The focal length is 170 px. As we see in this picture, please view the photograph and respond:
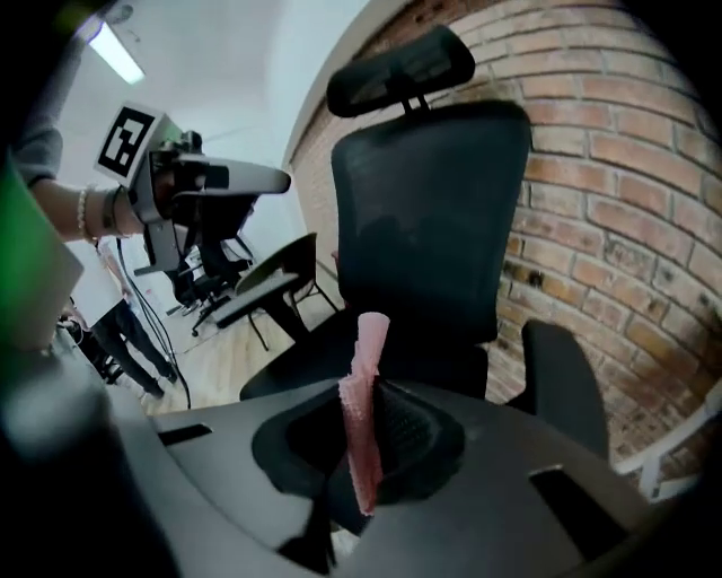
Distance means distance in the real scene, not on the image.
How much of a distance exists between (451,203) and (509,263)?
224 millimetres

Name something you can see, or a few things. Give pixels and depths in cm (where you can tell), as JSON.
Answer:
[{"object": "cloth", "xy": [364, 405]}, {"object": "seat", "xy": [320, 355], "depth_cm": 44.6}]

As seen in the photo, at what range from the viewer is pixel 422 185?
13.93 inches

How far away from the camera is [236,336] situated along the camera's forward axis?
1.242m

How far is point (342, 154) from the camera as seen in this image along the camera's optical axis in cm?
45.0

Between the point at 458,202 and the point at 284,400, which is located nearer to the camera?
the point at 284,400

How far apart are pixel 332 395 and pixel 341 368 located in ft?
1.170

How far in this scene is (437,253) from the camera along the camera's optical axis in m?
0.376

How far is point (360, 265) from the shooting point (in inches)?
20.13

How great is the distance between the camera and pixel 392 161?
38.0 cm

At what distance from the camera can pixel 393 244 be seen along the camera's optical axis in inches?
17.25

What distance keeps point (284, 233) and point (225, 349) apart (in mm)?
1754

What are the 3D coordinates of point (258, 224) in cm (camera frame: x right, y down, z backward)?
(-146.6, -92.1, -206.3)

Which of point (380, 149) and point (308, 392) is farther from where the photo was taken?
point (380, 149)

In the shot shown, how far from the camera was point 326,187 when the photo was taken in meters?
1.186

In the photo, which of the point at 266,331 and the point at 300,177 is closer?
the point at 266,331

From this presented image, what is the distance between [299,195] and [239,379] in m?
2.169

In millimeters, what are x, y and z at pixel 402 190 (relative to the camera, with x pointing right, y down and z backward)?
(94, -251, -386)
